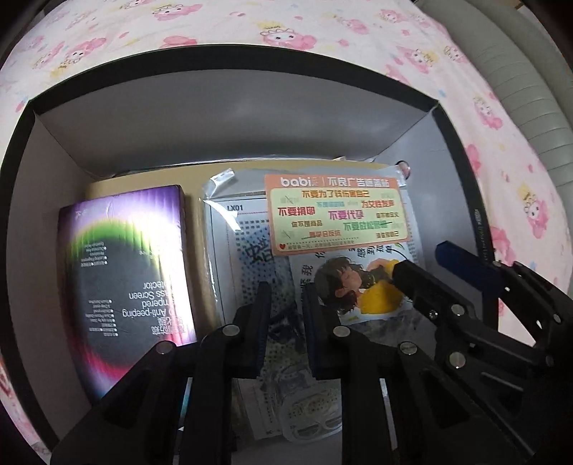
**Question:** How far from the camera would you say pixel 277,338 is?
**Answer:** 12.5 centimeters

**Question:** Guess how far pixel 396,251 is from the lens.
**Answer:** 15.6 centimeters

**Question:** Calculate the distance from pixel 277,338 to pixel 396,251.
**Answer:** 11.0 centimeters

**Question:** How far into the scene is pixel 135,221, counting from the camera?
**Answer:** 11.1 centimeters

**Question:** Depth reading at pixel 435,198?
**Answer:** 15.6 centimeters

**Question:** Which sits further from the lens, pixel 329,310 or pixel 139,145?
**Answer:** Pixel 139,145

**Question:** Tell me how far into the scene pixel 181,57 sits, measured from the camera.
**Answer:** 7.6 centimeters

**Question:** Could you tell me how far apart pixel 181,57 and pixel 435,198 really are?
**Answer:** 20.8 centimeters

